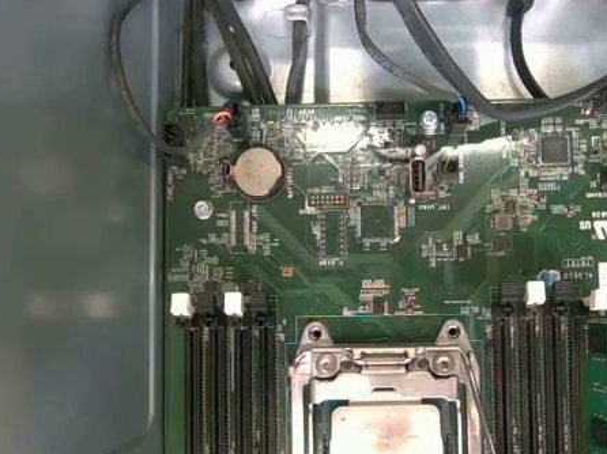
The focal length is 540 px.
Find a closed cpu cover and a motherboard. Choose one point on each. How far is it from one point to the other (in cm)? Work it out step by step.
Closed cpu cover: at (306, 434), depth ≈ 21.6 cm
Motherboard: at (346, 243), depth ≈ 22.2 cm
Difference across the image ≈ 7.8 cm
Depth difference = 22.2 - 21.6 = 0.6 cm
Total distance = sqrt(difference across the image^2 + depth difference^2) = sqrt(7.8^2 + 0.6^2) = 7.8 cm
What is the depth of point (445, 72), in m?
0.186
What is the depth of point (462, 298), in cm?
22.0
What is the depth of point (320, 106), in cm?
22.6
